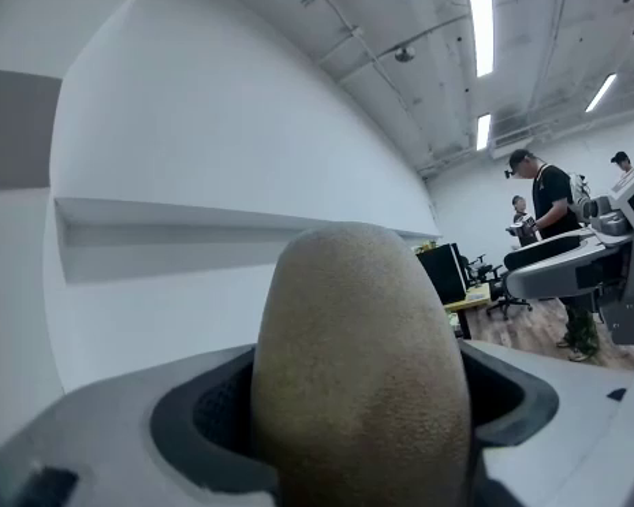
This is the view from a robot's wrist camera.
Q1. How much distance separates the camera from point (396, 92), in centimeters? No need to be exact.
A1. Approximately 184 centimeters.

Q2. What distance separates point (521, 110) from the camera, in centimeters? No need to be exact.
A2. Approximately 227 centimeters.

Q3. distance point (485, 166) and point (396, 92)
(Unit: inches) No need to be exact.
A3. Approximately 128 inches.

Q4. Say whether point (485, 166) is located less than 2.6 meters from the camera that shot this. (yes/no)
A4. No.

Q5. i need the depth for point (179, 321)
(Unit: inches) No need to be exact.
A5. Approximately 22 inches.

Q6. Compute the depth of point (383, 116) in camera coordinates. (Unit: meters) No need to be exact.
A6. Approximately 2.46 meters.

